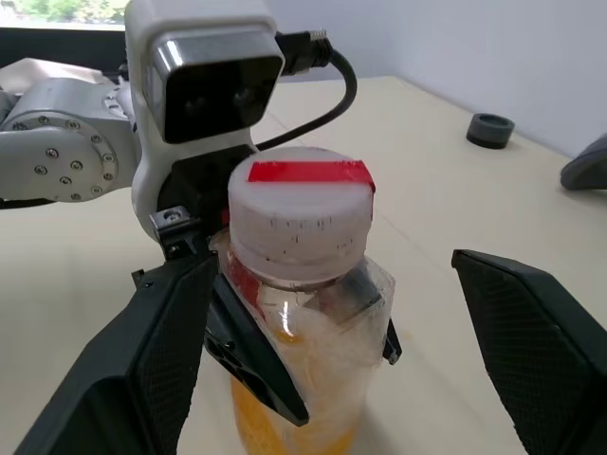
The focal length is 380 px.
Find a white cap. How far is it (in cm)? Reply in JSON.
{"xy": [300, 232], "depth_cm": 9.4}
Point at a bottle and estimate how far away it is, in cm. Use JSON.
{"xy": [294, 261], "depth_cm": 9.9}
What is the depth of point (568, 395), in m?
0.06
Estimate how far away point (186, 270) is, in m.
0.08
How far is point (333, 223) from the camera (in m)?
0.09
